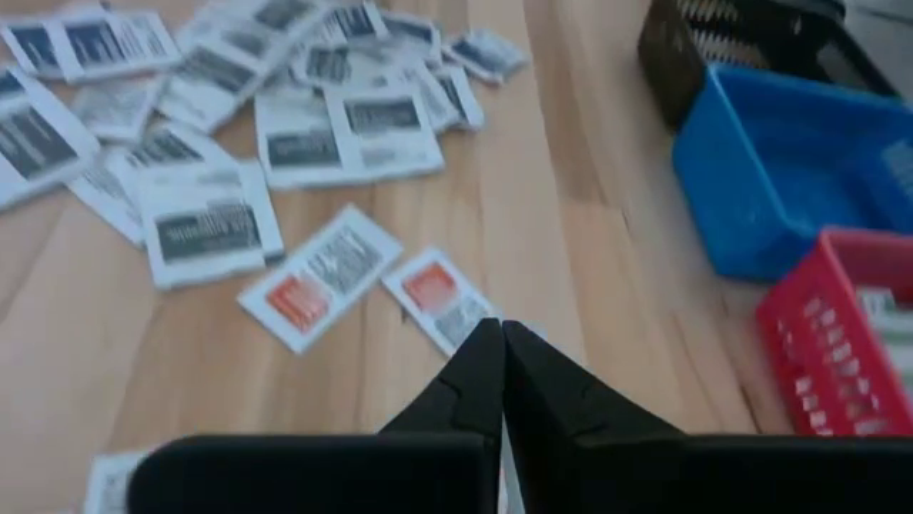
1. Measured from the camera, what are the coordinates of the white packet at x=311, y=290 along x right, y down, z forward? Please use meters.
(-0.060, 0.014, 0.190)
